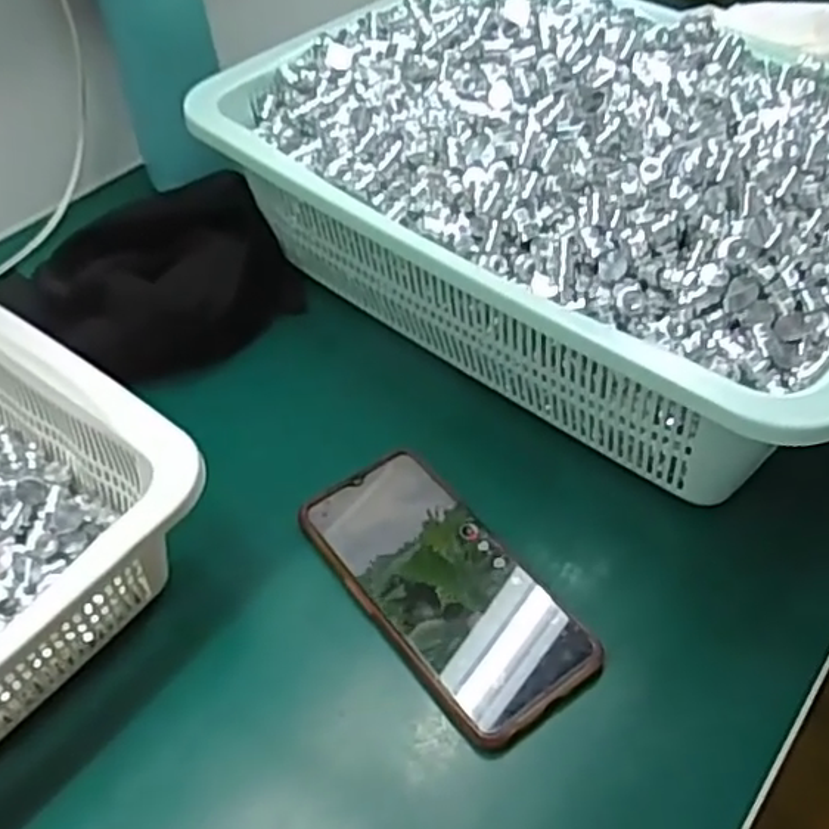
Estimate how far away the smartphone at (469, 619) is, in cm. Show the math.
Edges: (351, 477), (542, 716)
True size across the view ≈ 15.5 cm
Size in the image = √((542 - 351)² + (716 - 477)²) = 306 px
Focal length ≈ 830 px
Depth = focal length × true size / size in the image = 830 × 15.5 / 306 = 42.0 cm
